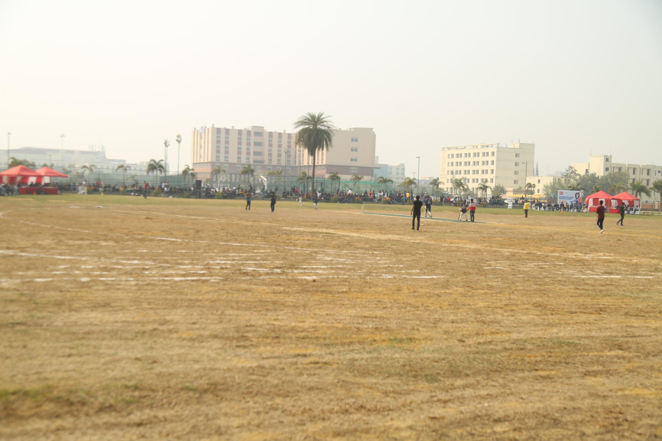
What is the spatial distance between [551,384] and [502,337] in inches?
60.5

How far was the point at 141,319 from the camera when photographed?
6.37 metres

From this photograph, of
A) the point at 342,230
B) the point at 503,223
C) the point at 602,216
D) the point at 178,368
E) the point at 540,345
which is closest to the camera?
the point at 178,368

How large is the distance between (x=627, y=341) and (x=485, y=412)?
340 centimetres

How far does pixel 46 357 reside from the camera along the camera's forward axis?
15.7 feet

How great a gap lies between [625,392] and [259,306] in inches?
184

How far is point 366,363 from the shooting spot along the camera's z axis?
5375 mm

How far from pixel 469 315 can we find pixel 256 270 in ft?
15.6

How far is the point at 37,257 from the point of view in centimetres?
1067

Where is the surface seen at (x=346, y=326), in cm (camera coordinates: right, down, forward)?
(20, 137, 674)

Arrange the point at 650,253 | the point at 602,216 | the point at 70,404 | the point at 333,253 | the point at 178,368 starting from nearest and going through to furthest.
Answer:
the point at 70,404 → the point at 178,368 → the point at 333,253 → the point at 650,253 → the point at 602,216

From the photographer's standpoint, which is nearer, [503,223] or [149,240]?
[149,240]

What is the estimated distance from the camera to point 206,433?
3684 millimetres

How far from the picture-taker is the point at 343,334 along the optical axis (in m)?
6.37

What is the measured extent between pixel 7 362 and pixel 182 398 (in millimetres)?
1710

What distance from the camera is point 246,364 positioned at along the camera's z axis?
200 inches

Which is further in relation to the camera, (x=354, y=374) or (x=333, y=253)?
(x=333, y=253)

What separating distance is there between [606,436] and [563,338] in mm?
2792

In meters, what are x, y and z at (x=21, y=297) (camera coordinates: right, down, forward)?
(-4.16, 1.04, 7.00)

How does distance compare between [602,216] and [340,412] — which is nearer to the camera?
[340,412]

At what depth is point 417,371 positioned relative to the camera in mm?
5211

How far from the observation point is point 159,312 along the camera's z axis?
6.79 metres

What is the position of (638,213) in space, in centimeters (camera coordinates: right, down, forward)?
(3870, -88, 6569)
